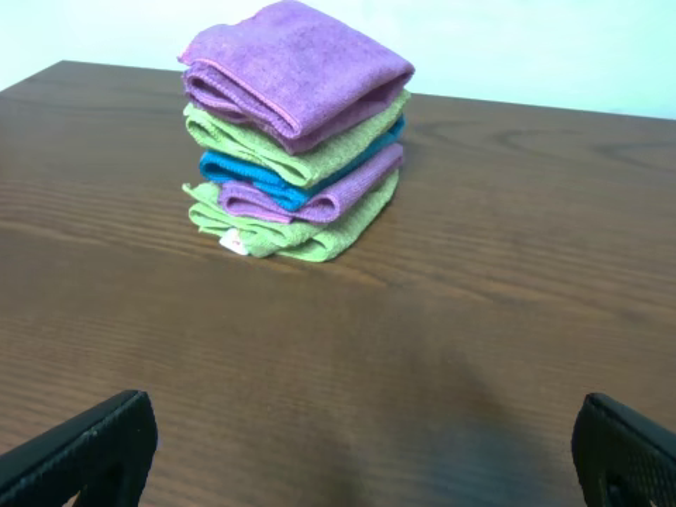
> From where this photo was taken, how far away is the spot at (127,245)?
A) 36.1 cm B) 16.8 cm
A
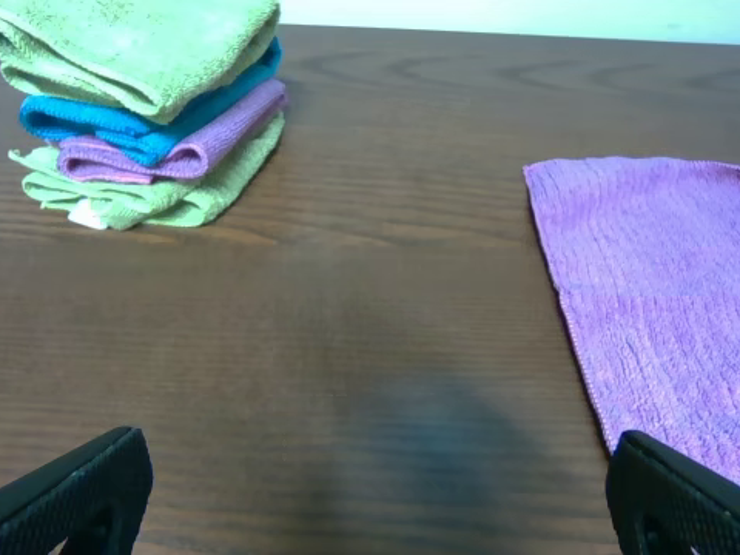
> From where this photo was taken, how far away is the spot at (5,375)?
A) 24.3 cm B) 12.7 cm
A
